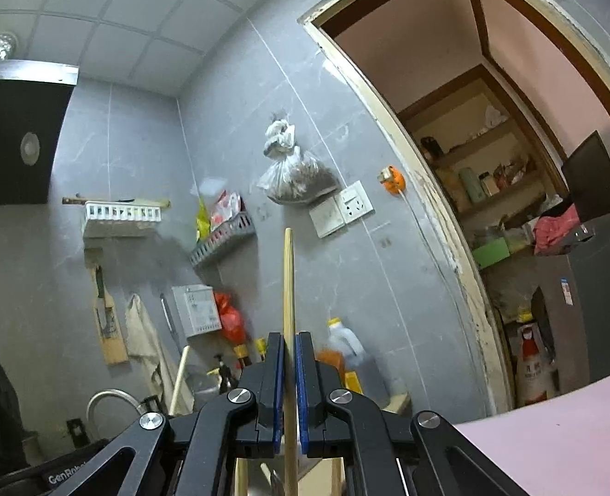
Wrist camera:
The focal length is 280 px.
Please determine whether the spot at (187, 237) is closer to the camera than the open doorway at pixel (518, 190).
yes

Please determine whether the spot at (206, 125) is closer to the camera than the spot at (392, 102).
yes

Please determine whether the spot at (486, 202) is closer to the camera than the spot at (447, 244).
no

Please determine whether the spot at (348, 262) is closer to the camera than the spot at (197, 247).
yes

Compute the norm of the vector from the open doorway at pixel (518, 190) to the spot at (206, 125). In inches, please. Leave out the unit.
73.2

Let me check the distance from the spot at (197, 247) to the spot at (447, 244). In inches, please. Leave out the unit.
30.2

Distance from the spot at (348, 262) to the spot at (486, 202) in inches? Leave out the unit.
55.1

